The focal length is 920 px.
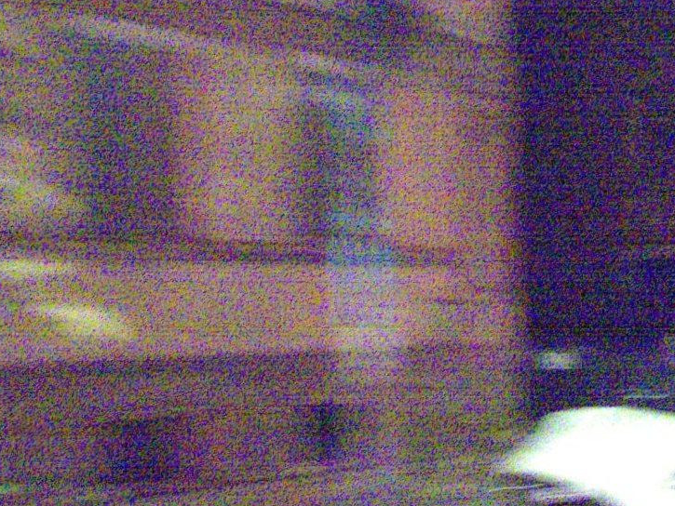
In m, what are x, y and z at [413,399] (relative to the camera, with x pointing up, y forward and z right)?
(-1.23, 8.02, 0.67)

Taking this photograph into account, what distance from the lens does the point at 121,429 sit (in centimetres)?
723

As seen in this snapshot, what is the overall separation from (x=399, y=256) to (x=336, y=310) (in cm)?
75

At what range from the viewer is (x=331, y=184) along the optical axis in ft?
26.3

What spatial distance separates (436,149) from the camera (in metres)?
8.39

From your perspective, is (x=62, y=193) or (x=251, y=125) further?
(x=251, y=125)

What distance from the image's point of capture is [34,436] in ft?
22.0

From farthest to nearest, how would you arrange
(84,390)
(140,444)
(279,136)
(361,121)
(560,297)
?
1. (560,297)
2. (279,136)
3. (140,444)
4. (84,390)
5. (361,121)

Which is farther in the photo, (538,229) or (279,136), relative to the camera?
(538,229)

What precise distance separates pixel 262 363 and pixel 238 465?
2.60ft

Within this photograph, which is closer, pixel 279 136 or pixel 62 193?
pixel 62 193

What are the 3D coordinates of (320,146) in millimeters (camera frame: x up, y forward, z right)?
(848, 8014, -113)

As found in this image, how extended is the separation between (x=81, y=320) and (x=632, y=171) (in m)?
10.7

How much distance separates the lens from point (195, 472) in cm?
737

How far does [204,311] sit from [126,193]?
3.27 feet

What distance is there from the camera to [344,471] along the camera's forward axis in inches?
308

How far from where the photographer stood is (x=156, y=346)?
720 centimetres

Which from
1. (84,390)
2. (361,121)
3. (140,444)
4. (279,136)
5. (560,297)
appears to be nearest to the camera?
(361,121)

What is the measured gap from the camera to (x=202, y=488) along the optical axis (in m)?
7.30

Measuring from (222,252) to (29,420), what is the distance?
1.80 meters

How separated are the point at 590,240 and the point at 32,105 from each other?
11246mm

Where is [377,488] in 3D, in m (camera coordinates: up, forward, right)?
(-1.94, 7.81, 0.33)

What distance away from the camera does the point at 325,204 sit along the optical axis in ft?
26.3
